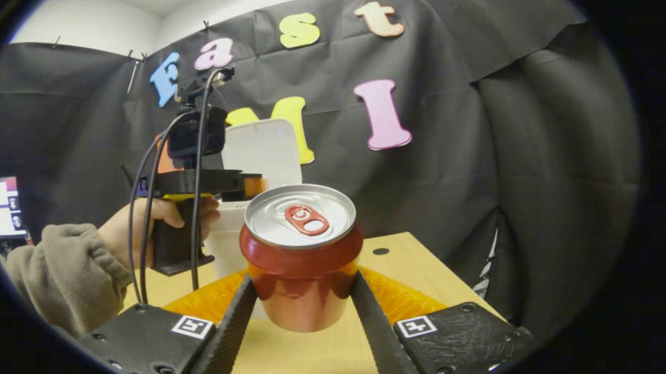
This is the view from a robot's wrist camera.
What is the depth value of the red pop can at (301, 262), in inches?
approx. 3.5 in
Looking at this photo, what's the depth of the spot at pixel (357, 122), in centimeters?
approx. 77.8 cm
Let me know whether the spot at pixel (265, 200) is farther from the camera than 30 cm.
no
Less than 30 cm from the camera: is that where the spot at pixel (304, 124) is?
no
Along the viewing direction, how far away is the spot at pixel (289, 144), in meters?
approx. 0.488 m
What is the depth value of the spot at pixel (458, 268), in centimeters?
approx. 80.2 cm
